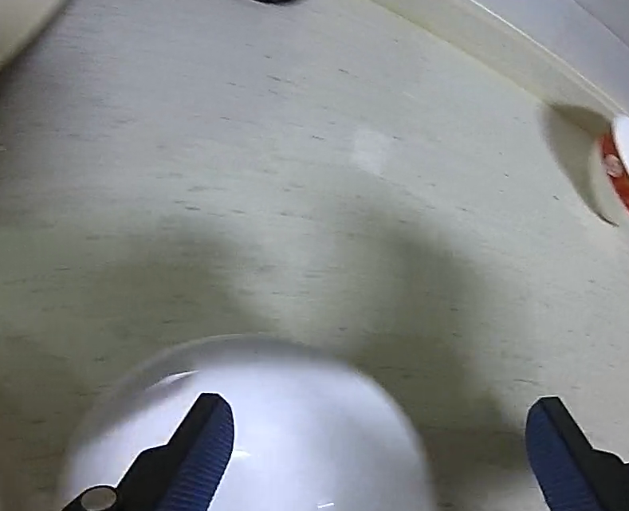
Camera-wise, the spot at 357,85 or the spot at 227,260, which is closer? The spot at 227,260
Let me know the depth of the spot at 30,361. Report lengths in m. 0.171 m
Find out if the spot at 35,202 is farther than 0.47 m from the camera No
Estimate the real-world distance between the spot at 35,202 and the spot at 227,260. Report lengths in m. 0.094 m
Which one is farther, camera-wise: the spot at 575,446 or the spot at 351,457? The spot at 351,457
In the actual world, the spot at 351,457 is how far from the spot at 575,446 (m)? 0.082 m
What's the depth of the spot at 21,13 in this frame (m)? 0.162 m
